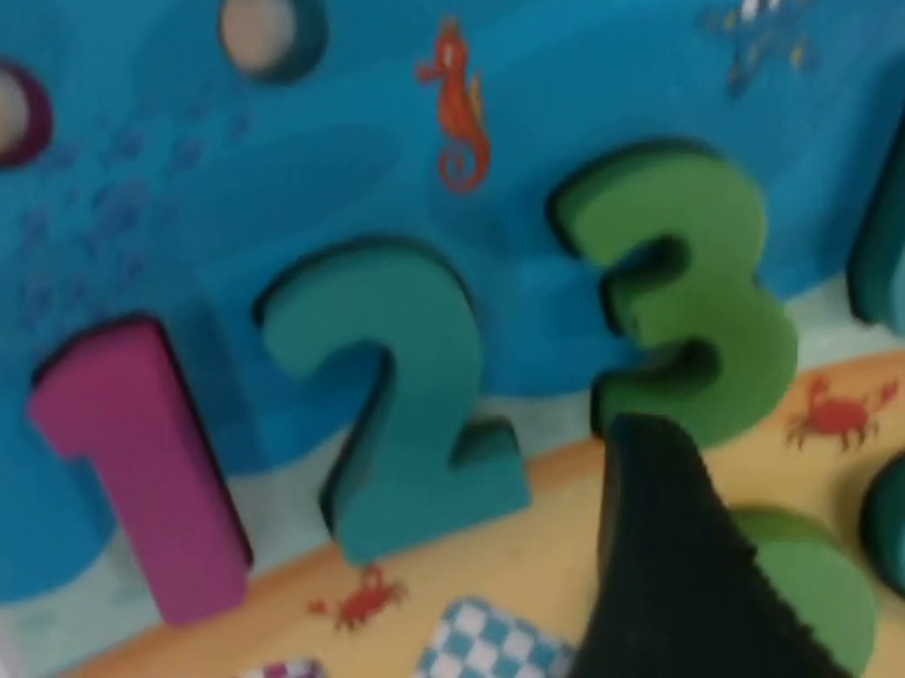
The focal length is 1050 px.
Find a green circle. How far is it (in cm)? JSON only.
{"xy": [808, 569], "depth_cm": 15.5}
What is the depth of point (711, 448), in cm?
14.4
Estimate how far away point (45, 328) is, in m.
0.14
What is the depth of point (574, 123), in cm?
13.4
